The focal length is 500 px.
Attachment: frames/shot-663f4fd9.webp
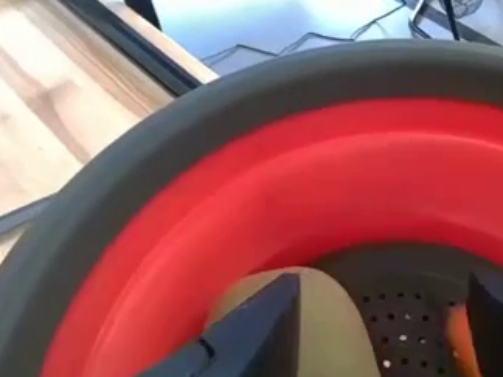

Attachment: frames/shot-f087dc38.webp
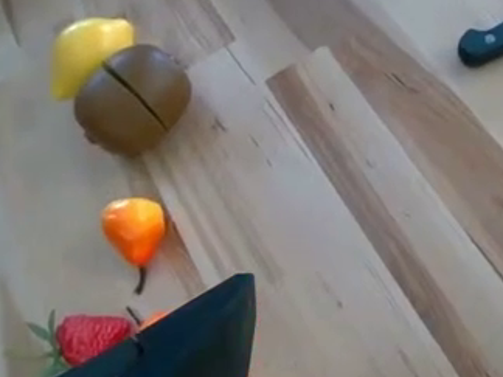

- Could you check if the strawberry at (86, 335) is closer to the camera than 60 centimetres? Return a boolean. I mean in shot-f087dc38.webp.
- True
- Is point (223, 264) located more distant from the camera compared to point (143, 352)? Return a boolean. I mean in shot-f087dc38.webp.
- True
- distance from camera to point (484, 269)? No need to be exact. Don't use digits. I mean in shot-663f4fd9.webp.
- Seventeen centimetres.
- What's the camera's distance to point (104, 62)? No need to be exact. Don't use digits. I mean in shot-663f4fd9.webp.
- Fifty-one centimetres.
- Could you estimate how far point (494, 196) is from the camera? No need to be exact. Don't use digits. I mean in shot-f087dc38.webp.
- Twenty-five centimetres.
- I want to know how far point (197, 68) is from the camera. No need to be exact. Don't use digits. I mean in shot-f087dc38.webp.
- Thirty-four centimetres.
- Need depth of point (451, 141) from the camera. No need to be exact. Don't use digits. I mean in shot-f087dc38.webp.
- Twenty-six centimetres.
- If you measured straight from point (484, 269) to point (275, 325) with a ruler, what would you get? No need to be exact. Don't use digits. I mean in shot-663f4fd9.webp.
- Twelve centimetres.
